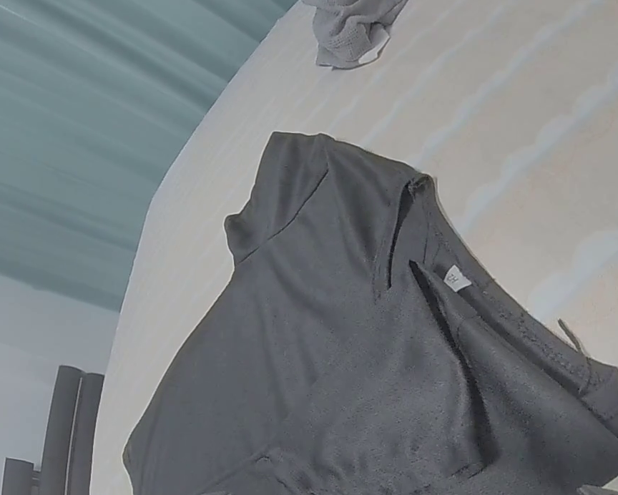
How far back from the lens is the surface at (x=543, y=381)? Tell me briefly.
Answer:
Somewhere near 11.9 cm.
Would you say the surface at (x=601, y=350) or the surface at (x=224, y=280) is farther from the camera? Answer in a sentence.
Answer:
The surface at (x=224, y=280) sits farther back.
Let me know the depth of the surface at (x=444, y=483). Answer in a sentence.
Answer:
It's roughly 13.5 cm from the lens.
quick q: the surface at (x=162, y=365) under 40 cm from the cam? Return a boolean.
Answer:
False
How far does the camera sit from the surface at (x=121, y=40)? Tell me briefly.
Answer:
Approximately 147.6 cm.
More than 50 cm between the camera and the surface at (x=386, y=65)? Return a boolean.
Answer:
False
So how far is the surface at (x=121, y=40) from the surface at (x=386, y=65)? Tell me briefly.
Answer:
About 157.3 cm, straight-line.
